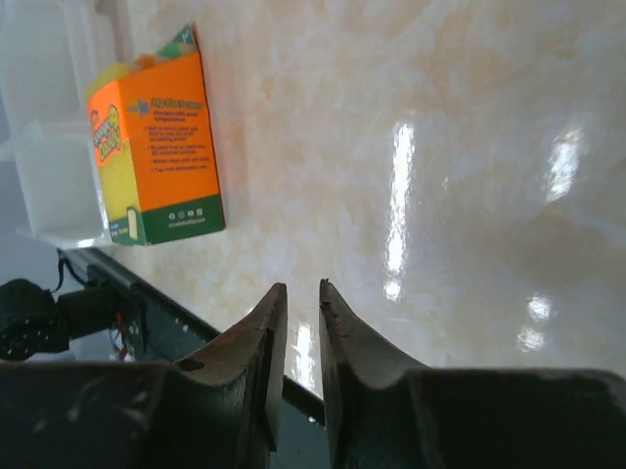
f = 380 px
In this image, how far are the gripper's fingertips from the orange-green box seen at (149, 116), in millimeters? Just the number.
189
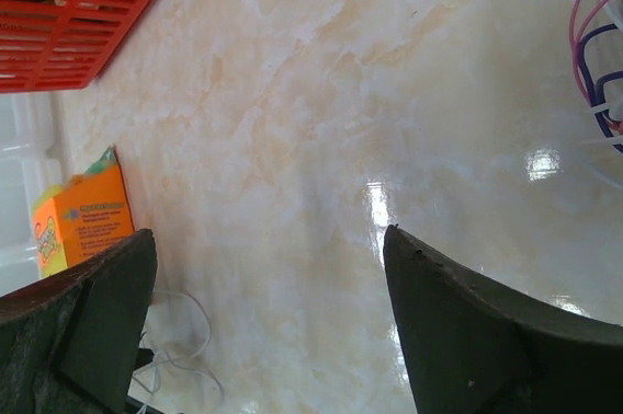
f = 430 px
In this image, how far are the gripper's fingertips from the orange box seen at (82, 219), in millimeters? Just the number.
283
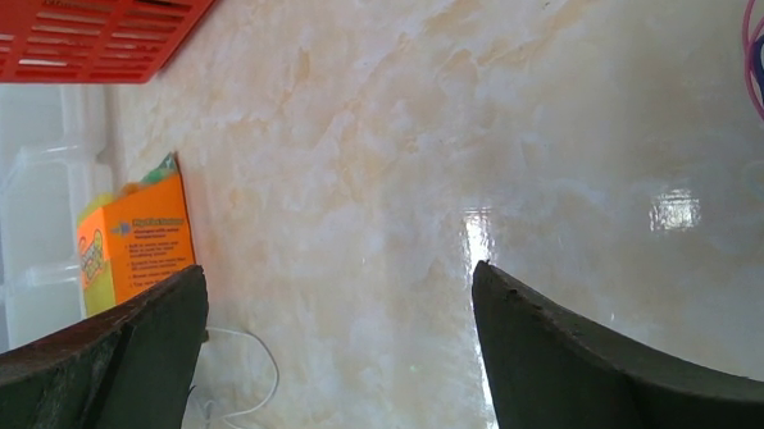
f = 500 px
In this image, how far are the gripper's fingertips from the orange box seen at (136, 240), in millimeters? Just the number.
275
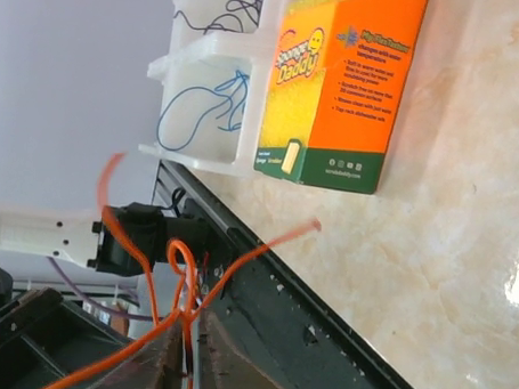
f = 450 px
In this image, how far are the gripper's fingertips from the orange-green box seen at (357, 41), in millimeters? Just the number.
227
